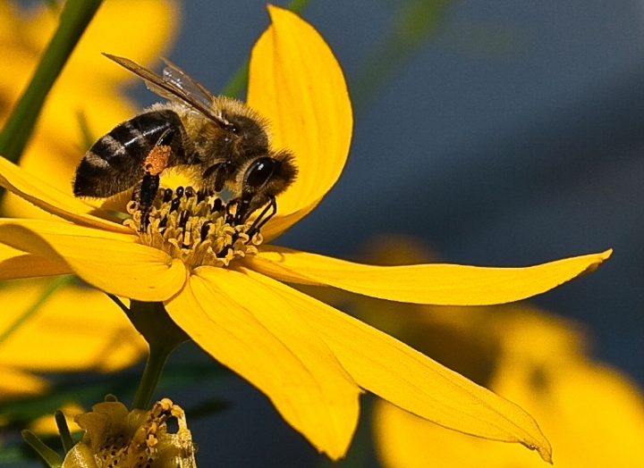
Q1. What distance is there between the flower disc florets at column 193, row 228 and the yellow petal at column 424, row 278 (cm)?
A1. Approximately 1.4 centimeters

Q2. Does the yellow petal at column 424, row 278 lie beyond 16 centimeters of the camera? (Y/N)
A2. N

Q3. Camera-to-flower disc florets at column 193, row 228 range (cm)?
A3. Approximately 9.2 centimeters

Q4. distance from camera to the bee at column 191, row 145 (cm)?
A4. Approximately 9.9 centimeters

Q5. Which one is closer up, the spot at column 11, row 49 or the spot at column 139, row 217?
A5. The spot at column 139, row 217

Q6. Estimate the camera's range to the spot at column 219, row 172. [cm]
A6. Approximately 9.7 centimeters

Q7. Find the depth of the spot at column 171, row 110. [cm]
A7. Approximately 9.8 centimeters

